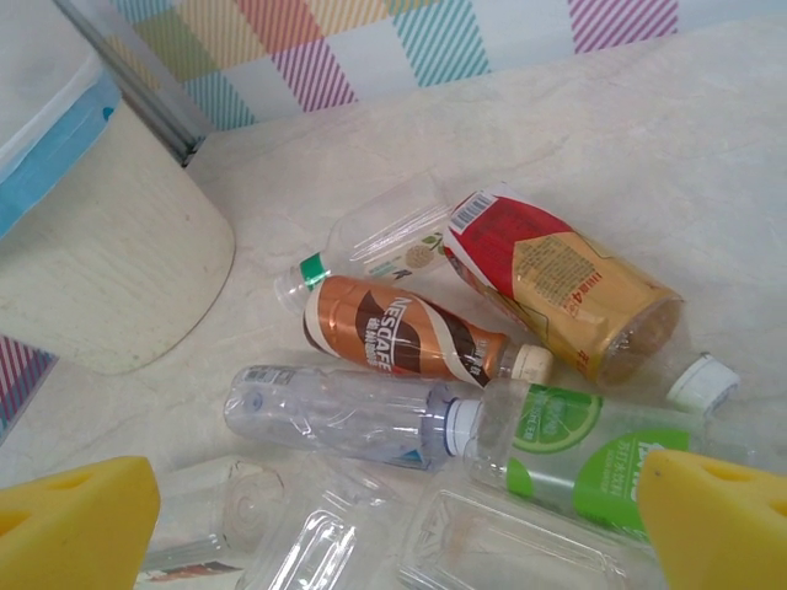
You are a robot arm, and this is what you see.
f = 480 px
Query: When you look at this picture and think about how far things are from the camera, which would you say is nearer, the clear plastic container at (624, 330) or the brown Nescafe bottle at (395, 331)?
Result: the clear plastic container
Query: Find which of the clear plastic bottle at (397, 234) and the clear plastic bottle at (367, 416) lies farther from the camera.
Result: the clear plastic bottle at (397, 234)
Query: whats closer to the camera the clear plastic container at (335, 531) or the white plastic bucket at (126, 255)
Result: the clear plastic container
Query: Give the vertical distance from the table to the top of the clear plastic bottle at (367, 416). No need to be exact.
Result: about 5 cm
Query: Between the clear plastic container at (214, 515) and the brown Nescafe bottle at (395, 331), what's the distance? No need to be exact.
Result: about 15 cm
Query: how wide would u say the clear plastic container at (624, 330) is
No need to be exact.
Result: about 6 cm
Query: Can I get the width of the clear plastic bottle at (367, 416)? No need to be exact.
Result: about 5 cm
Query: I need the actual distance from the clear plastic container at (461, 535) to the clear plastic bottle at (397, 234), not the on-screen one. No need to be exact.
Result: about 20 cm
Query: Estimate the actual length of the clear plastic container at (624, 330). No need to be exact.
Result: about 18 cm
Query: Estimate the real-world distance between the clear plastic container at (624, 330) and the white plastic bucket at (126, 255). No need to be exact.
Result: about 38 cm
